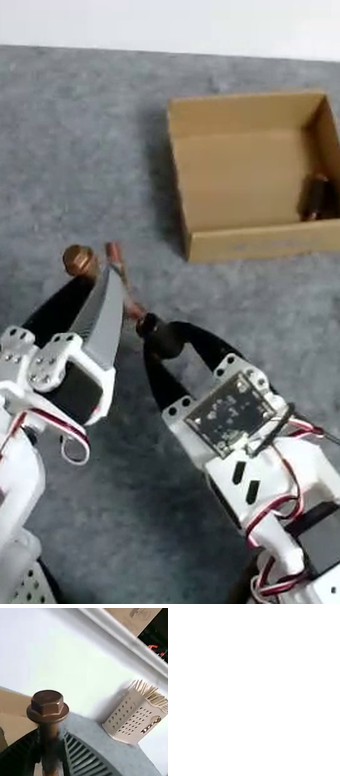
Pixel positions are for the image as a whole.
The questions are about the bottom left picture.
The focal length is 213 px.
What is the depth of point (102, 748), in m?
0.57
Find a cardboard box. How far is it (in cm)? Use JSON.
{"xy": [2, 717], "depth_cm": 40.8}
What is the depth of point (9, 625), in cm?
44.1
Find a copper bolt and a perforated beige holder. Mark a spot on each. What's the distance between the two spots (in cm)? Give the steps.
Copper bolt: pixel (48, 732), depth: about 11.1 cm
Perforated beige holder: pixel (137, 715), depth: about 67.0 cm
Difference across the image: about 25.8 cm
Depth difference = 67.0 - 11.1 = 55.9 cm
Straight-line distance = sqrt(difference across the image^2 + depth difference^2) = sqrt(25.8^2 + 55.9^2) = 61.6 cm
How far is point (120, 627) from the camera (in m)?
0.53
